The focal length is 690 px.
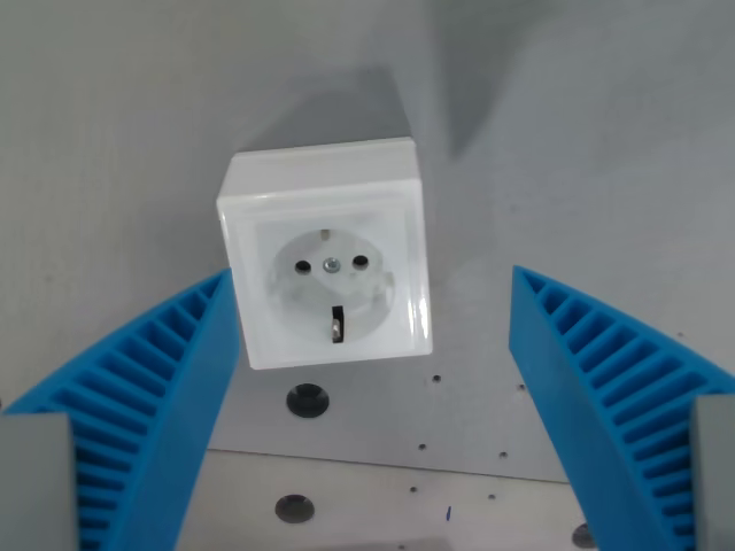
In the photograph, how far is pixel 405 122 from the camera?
24.1cm

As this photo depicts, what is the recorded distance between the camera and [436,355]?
0.285m

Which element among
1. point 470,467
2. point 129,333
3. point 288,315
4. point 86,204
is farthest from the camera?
point 470,467

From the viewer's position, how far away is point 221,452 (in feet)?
1.006

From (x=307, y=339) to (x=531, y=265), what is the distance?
0.314 feet

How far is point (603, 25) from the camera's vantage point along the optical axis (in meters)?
0.229

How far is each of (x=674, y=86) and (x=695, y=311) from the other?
0.092 metres

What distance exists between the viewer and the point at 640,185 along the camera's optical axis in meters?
0.254

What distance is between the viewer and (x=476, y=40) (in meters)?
0.230

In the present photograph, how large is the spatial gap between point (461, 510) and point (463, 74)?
19.7 centimetres

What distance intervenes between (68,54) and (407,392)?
0.586 feet

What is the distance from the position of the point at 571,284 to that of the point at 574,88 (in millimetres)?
75

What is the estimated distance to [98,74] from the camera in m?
0.232

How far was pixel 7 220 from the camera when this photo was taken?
10.05 inches

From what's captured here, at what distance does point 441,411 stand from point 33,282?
171 millimetres

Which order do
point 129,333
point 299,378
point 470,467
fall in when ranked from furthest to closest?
point 470,467 > point 299,378 > point 129,333

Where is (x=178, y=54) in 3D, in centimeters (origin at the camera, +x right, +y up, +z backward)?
(-6.3, 7.5, -23.0)

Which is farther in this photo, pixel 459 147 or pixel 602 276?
pixel 602 276

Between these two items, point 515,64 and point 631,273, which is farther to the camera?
point 631,273

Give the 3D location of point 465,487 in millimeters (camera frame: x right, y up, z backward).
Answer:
(43, -93, -317)

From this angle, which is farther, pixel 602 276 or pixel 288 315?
pixel 602 276

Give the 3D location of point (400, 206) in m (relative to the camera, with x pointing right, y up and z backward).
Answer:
(0.009, 0.023, -0.205)

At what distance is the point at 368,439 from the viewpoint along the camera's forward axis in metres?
0.304
